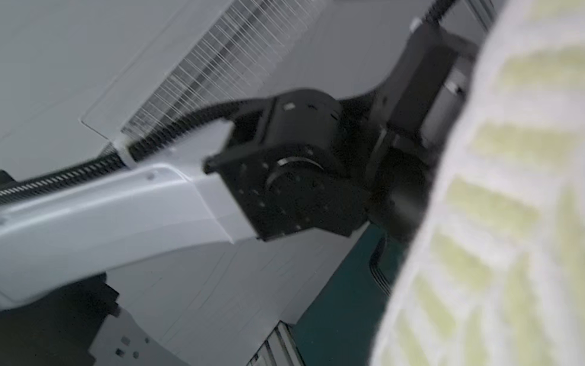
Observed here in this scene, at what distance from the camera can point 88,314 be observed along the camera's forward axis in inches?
13.54

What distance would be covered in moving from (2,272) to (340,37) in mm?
592

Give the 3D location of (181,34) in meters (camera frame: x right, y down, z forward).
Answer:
(-0.152, -0.202, 0.660)

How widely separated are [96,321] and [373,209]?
239 millimetres

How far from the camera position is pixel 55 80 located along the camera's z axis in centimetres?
63.8

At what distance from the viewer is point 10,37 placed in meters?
0.618

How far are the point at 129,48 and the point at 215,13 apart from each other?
0.129 m

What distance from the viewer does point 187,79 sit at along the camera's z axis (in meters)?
0.669

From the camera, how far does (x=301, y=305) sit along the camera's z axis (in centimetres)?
79.0

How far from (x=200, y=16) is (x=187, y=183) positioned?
0.483 meters

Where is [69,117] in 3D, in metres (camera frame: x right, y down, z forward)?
(-0.293, -0.081, 0.650)

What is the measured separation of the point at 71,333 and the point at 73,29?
1.438ft

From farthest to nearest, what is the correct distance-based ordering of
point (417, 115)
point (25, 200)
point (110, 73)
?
point (110, 73) → point (25, 200) → point (417, 115)

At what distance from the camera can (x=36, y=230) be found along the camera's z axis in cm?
26.9

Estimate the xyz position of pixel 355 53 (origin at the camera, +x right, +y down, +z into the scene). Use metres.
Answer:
(0.121, -0.222, 0.740)

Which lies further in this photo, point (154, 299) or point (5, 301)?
point (154, 299)

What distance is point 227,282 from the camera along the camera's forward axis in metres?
0.752

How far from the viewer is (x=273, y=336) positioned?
779 millimetres

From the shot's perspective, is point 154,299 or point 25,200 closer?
point 25,200

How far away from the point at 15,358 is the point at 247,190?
0.650 feet

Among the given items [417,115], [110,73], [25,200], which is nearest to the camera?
[417,115]

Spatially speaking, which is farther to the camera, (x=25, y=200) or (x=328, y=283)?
(x=328, y=283)

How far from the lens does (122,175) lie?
10.16 inches
